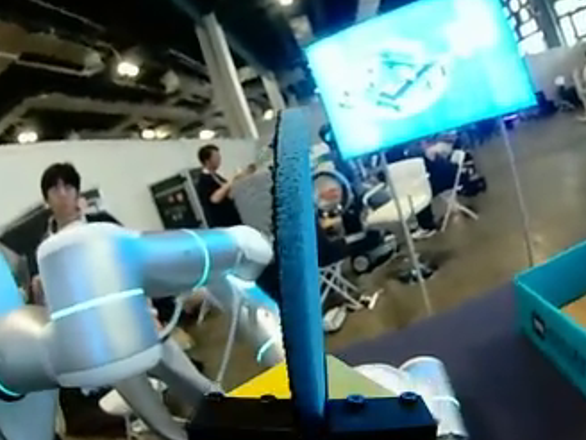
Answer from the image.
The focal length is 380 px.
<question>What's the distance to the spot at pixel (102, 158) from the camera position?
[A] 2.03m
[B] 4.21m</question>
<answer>B</answer>
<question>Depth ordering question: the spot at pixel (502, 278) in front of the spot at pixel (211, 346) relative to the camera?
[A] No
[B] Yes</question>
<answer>B</answer>
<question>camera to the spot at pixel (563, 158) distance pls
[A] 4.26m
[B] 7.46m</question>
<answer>A</answer>
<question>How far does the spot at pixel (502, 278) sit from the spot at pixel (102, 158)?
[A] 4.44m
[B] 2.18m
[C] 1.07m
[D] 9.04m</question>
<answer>A</answer>
